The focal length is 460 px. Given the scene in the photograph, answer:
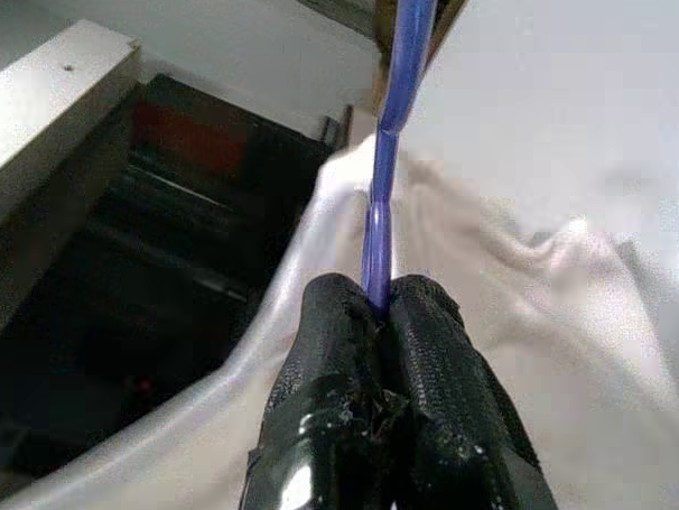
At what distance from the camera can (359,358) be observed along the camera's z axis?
0.213 ft

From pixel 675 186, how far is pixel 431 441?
17.8 centimetres

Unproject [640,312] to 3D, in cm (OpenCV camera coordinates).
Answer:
(11.4, 2.2, 17.4)

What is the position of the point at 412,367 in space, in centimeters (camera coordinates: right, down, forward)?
(1.1, 1.7, 6.7)

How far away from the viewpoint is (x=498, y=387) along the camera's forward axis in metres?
0.066

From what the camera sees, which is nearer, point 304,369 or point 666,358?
point 304,369

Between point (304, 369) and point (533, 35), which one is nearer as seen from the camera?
point (304, 369)

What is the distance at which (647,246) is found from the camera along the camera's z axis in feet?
0.596

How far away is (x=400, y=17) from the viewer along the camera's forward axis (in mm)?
79

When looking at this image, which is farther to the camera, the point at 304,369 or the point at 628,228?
the point at 628,228

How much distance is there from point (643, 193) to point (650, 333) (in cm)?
6.2

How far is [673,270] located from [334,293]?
150mm

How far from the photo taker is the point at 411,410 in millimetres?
63

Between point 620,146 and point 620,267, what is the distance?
0.212 feet

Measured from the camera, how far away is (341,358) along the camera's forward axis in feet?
0.209

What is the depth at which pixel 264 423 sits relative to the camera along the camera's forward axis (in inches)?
2.46

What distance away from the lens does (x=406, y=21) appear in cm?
7.8
